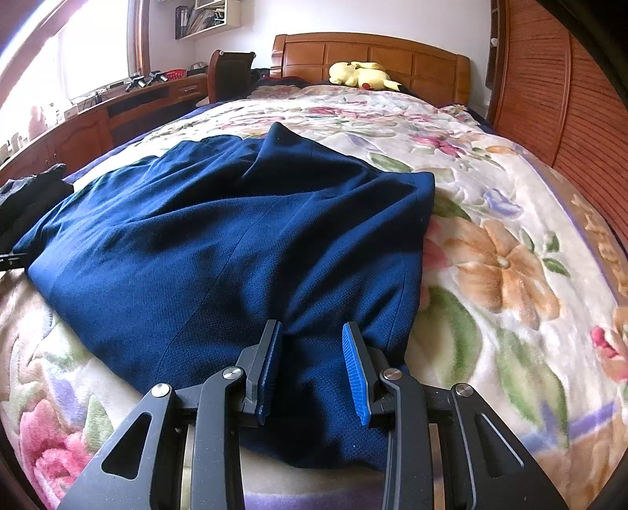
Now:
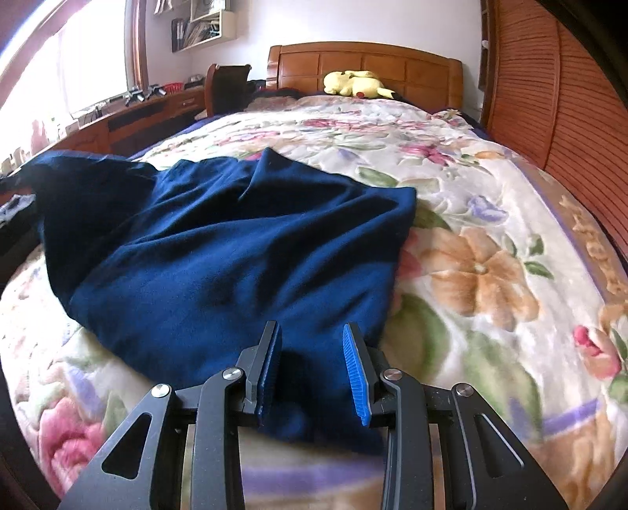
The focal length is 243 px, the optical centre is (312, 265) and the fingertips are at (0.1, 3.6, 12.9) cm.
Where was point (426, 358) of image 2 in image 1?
[459, 358]
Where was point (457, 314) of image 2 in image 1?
[486, 310]
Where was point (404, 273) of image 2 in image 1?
[430, 263]
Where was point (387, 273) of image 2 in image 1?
[412, 263]
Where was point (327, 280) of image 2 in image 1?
[345, 270]
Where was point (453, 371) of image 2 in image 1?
[487, 373]
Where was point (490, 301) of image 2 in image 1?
[516, 296]
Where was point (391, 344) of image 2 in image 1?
[420, 342]
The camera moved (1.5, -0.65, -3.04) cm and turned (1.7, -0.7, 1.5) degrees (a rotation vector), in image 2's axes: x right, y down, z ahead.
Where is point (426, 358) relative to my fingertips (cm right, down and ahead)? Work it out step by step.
In image 1: (459, 358)
Lens distortion: too large to triangulate
Depth ≈ 15.8 cm
Right of the camera ≈ 8.5 cm
Down from the camera ≈ 6.9 cm
Offset = (right, down, depth) - fingertips = (8.5, 6.9, 15.8) - (0.1, 3.6, 12.9) = (8.4, 3.3, 2.9) cm
Between the fingers? no
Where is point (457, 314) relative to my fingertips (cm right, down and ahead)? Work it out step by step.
In image 1: (486, 310)
Lens distortion: too large to triangulate
Depth ≈ 18.5 cm
Right of the camera ≈ 12.8 cm
Down from the camera ≈ 4.3 cm
Offset = (right, down, depth) - fingertips = (12.8, 4.3, 18.5) - (0.1, 3.6, 12.9) = (12.7, 0.7, 5.6) cm
Between the fingers? no
